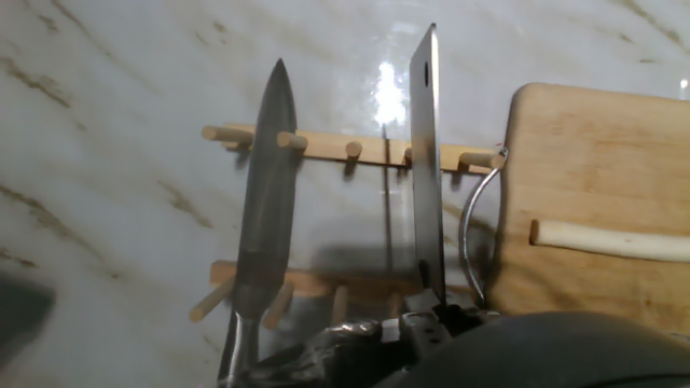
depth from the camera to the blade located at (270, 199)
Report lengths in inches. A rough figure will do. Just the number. 14
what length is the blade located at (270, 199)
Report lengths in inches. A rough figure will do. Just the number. 7
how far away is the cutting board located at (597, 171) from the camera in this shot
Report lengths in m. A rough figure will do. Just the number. 0.38
